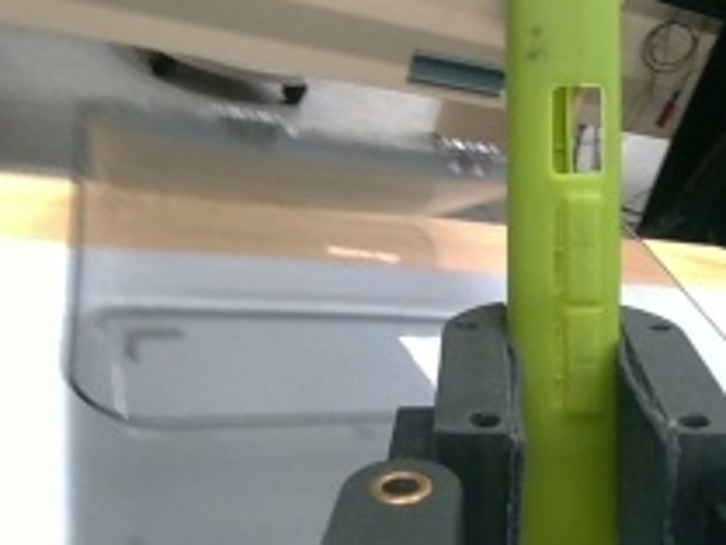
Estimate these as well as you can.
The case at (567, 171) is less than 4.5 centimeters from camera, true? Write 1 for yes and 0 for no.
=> 0
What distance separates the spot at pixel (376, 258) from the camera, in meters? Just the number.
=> 0.397
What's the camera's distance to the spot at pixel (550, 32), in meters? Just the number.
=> 0.093
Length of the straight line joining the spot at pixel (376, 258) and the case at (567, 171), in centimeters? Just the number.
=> 30.5
